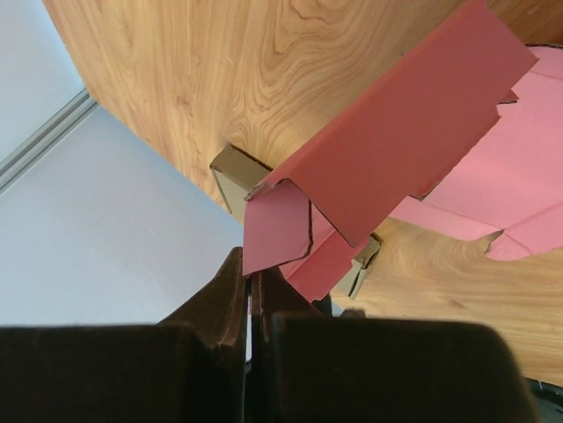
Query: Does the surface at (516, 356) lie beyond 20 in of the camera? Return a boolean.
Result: false
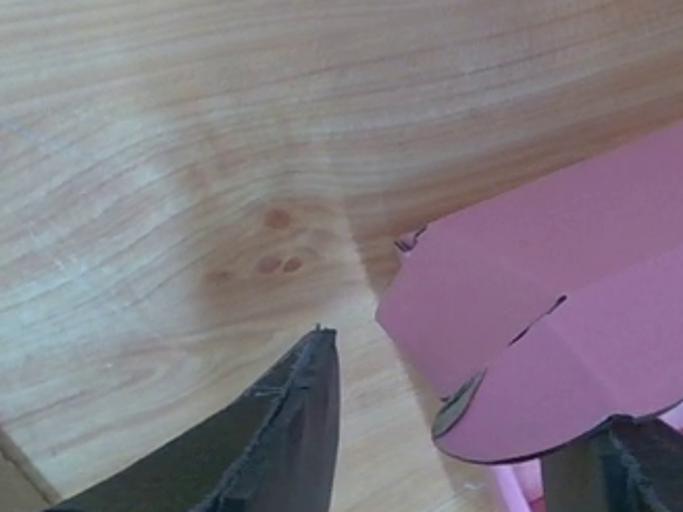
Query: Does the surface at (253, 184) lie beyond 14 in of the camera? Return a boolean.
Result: false
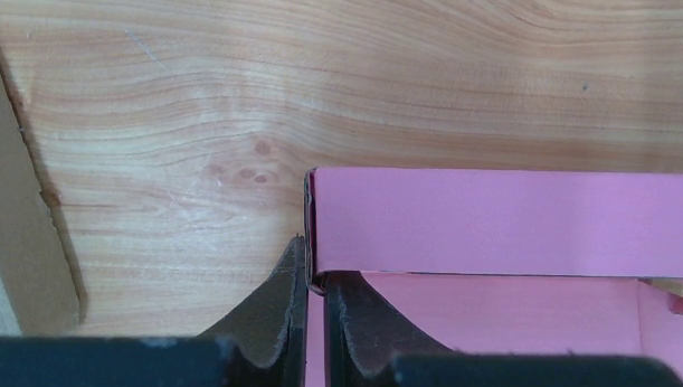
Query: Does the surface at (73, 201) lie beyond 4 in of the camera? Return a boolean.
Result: true
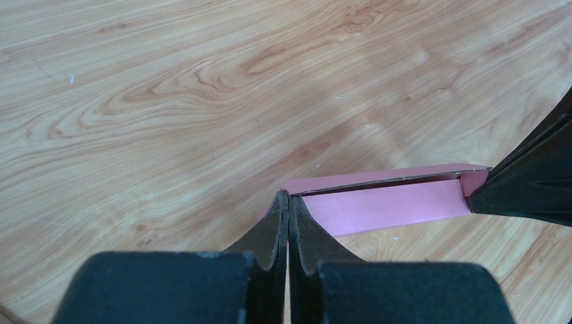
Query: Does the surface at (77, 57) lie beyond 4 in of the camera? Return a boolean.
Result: true
